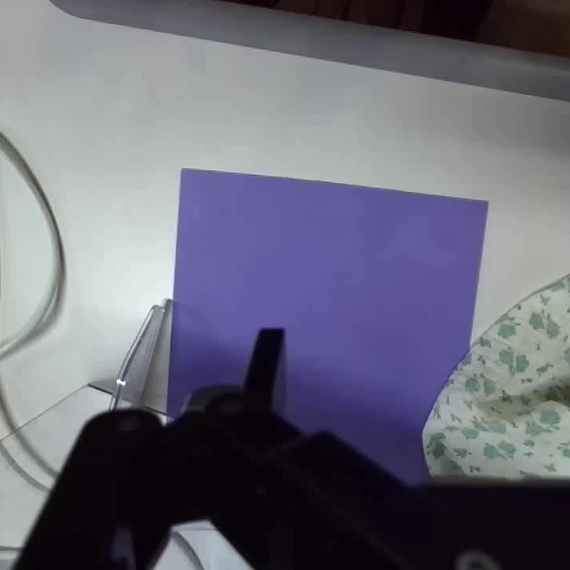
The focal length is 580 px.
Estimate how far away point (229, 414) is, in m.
0.11
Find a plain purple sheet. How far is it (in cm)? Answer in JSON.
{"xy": [324, 269], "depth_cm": 48.6}
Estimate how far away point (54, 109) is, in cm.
48.8
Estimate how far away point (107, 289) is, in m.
0.51
